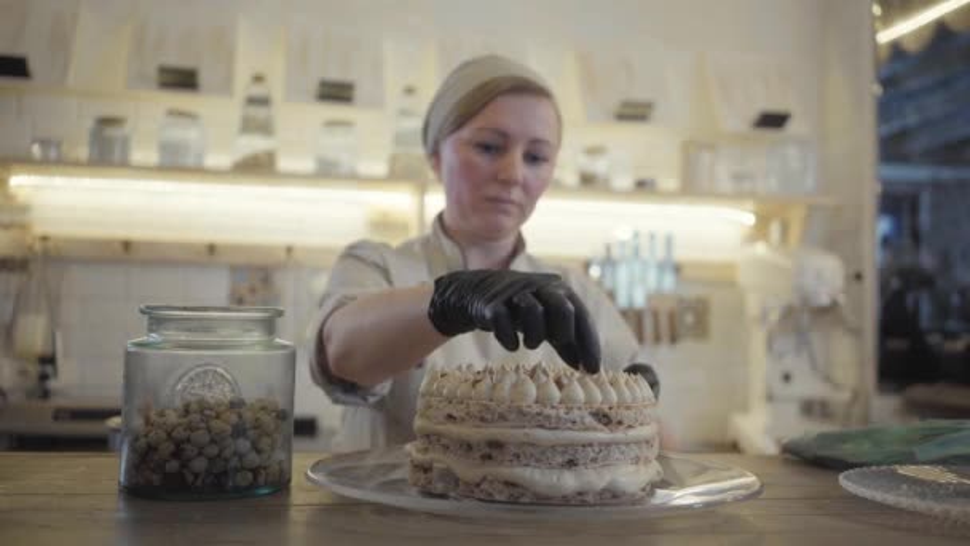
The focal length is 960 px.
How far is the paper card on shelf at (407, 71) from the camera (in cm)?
327.3
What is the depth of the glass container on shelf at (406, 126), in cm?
304.1
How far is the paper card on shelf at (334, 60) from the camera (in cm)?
305.1
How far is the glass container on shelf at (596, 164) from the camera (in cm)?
321.9
